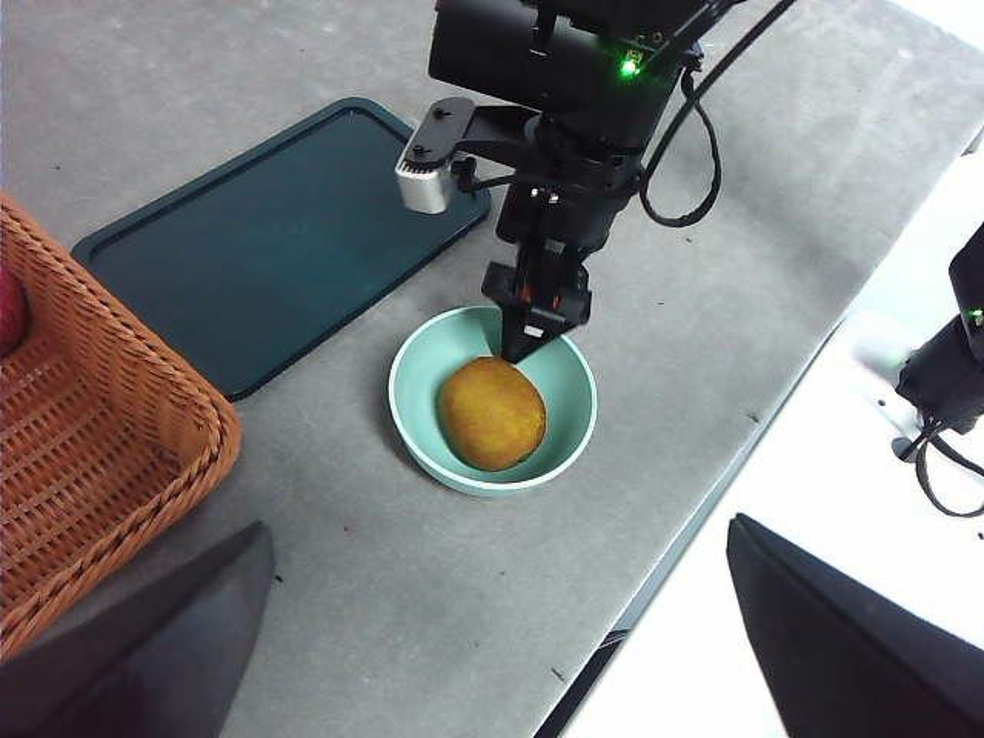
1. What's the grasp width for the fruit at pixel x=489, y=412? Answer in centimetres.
~6.1 cm
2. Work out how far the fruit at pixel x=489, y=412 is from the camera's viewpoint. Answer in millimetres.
~407 mm
